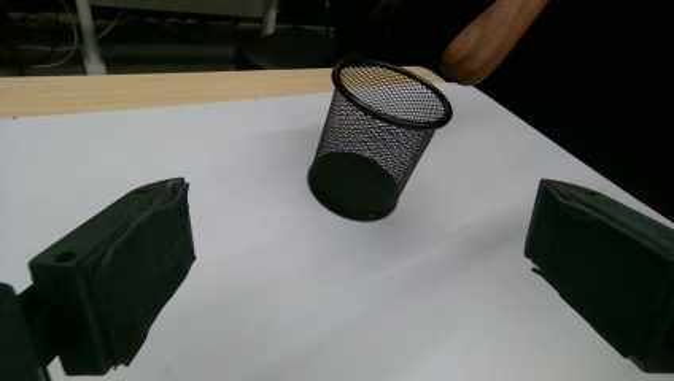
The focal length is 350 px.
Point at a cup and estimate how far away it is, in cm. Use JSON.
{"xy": [385, 150], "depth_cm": 23.5}
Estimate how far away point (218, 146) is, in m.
0.301
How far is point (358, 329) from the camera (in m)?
0.214
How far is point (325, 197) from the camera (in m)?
0.281
